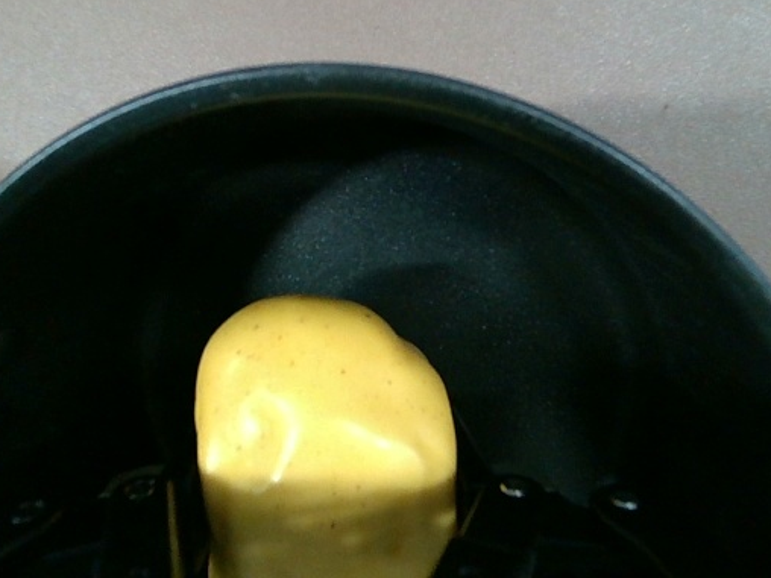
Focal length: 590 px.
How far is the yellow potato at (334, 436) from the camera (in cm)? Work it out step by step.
Physical size ≈ 5.1 cm
Endpoints: (196, 436), (456, 436)
Size in the image = 456 − 196 = 260 px
Depth = focal length × physical size / size in the image = 590 × 5.1 / 260 = 11.6 cm
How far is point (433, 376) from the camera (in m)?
0.127
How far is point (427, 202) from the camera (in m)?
0.162
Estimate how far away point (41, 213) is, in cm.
10.0
